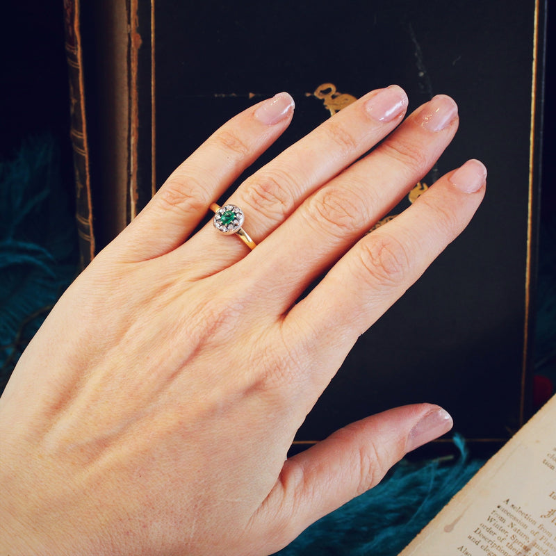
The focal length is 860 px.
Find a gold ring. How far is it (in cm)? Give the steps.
Location: (231, 222)
Edge pixels: (213, 203), (255, 247)
Size in the image = √((255 - 213)² + (247 - 203)²) = 61 px
Physical size ≈ 1.8 cm
Depth = focal length × physical size / size in the image = 860 × 1.8 / 61 = 25.4 cm
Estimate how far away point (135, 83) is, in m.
0.285
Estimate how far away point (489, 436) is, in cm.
31.1
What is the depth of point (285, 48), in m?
0.283
